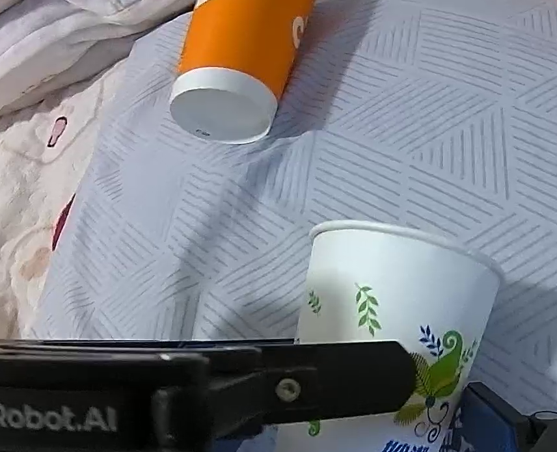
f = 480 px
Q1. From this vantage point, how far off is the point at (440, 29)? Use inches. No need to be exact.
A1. Roughly 10 in from the viewpoint.

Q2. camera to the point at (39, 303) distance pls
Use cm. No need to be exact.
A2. Its depth is about 34 cm.

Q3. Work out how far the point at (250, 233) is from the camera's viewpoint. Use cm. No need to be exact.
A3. About 26 cm from the camera.

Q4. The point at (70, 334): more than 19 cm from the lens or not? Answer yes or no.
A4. Yes

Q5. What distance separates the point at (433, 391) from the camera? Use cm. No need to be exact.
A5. Around 12 cm.

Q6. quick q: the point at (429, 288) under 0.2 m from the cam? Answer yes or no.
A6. Yes

